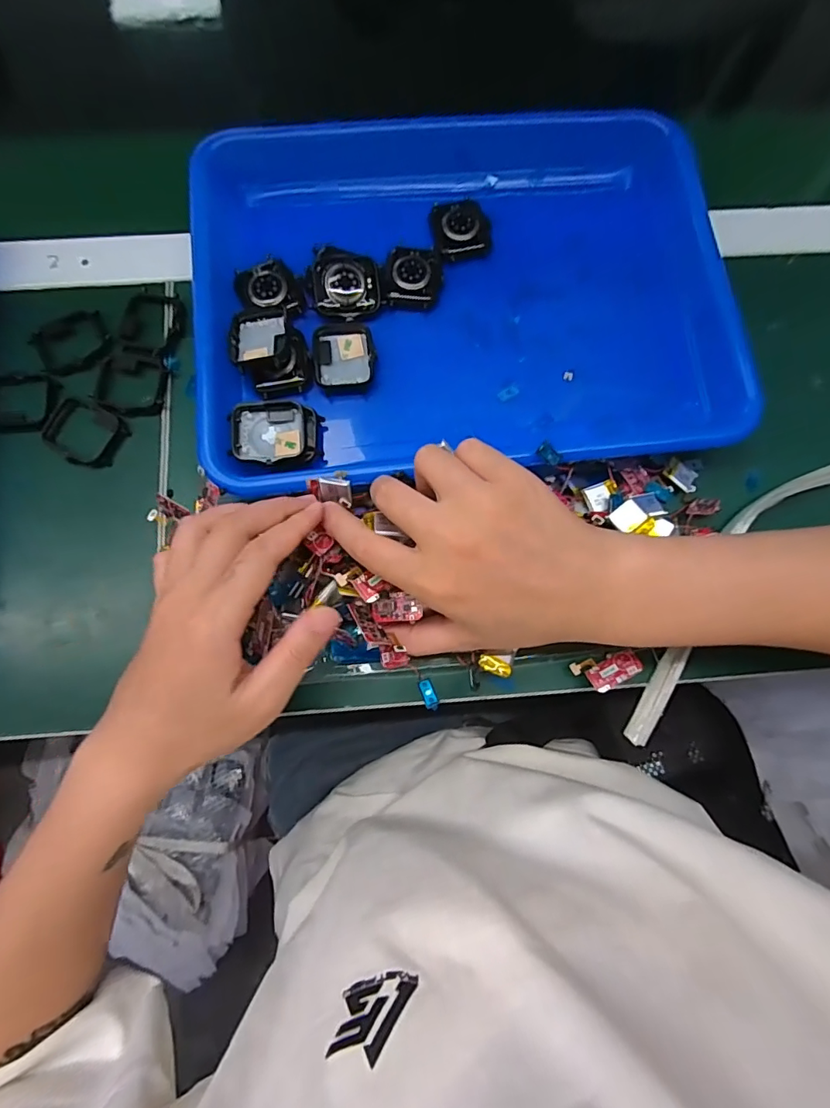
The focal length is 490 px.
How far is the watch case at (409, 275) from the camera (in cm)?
32.1
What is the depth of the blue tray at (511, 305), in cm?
31.8
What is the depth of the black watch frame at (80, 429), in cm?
31.4
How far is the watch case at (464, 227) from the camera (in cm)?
33.0
